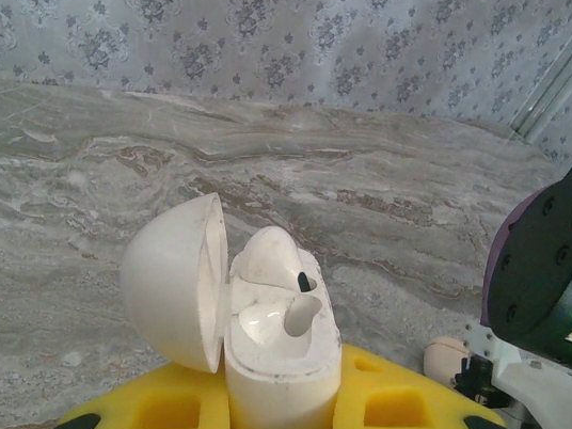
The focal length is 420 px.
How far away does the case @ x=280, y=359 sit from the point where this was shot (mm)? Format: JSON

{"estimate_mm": 69}

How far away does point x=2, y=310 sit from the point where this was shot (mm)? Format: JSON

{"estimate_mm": 250}

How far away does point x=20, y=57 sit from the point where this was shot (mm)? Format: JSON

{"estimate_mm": 441}

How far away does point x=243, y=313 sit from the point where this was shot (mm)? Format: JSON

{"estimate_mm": 77}

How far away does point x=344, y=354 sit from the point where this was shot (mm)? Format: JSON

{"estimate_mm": 83}

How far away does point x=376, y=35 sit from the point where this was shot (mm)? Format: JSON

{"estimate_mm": 589}

